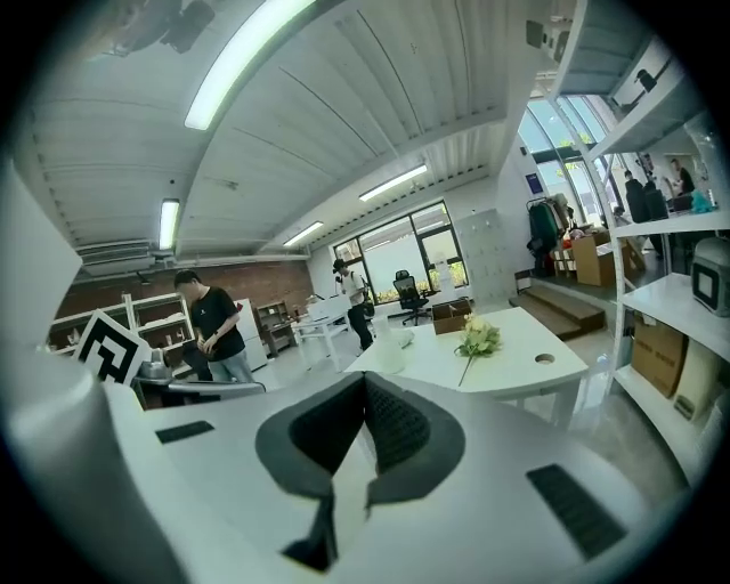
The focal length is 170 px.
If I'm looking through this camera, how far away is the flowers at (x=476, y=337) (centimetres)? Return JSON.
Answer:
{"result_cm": 49.3}
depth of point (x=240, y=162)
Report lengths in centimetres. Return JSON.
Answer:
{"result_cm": 145.7}
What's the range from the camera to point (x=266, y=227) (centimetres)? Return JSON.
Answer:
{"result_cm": 326.0}
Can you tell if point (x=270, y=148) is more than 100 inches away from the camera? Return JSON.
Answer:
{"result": false}
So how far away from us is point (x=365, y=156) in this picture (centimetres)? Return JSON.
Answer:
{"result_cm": 212.7}
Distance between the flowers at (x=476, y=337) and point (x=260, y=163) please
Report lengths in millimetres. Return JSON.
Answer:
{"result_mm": 2593}
